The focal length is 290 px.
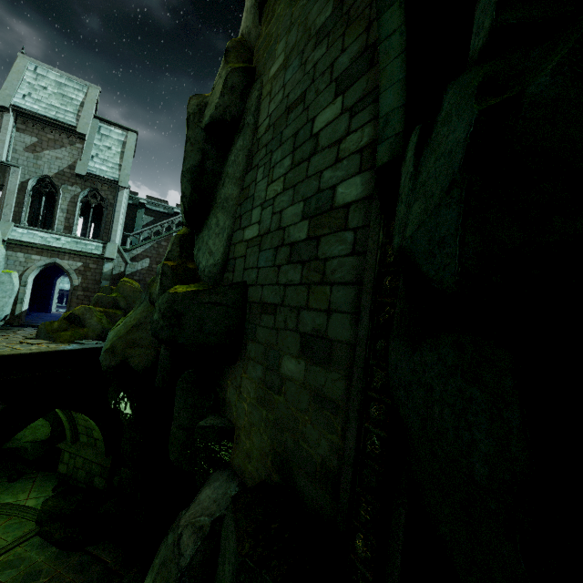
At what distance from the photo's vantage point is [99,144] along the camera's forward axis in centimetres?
2589

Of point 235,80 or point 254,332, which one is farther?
point 235,80

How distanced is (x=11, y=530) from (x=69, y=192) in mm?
22392

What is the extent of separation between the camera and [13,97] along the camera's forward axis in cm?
2205

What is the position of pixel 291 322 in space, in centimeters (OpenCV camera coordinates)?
(-1, 59, 567)

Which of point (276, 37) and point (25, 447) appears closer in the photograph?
point (276, 37)

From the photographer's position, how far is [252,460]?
6.18 metres

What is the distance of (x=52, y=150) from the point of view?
2325cm

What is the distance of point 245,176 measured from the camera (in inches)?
361

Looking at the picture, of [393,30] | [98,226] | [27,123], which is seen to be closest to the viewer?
[393,30]

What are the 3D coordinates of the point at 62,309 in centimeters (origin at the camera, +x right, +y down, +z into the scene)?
(-3335, 259, 4244)

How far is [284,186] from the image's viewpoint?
6.75m

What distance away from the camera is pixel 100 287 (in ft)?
79.3

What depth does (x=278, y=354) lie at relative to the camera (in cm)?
591

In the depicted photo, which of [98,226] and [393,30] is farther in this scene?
[98,226]

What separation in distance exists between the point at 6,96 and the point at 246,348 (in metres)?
29.3

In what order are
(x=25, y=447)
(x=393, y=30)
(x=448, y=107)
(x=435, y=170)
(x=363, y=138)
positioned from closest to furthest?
1. (x=435, y=170)
2. (x=448, y=107)
3. (x=393, y=30)
4. (x=363, y=138)
5. (x=25, y=447)

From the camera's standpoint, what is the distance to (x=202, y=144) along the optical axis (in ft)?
34.7

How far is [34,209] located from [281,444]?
34.5 metres

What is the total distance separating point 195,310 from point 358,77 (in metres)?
6.39

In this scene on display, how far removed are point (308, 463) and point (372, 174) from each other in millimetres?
4577

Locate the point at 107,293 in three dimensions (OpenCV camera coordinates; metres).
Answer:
(-14.70, 0.18, 23.23)

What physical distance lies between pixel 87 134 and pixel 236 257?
26089 millimetres
